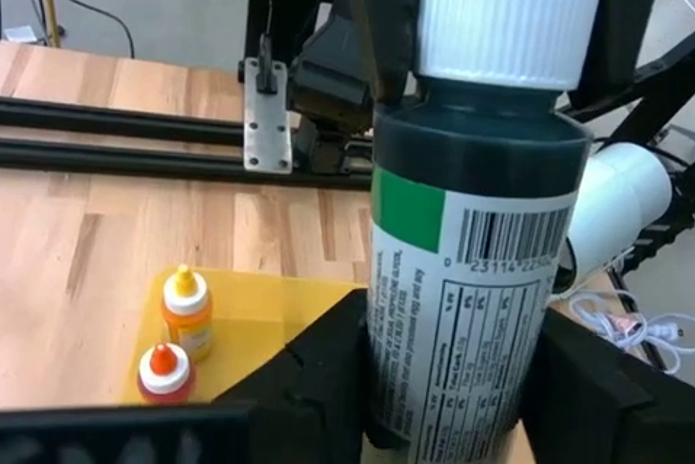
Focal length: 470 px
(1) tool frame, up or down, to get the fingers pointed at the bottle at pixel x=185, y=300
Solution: Down.
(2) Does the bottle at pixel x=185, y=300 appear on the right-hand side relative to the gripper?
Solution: No.
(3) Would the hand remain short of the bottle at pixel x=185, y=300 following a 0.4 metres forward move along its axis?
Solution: No.
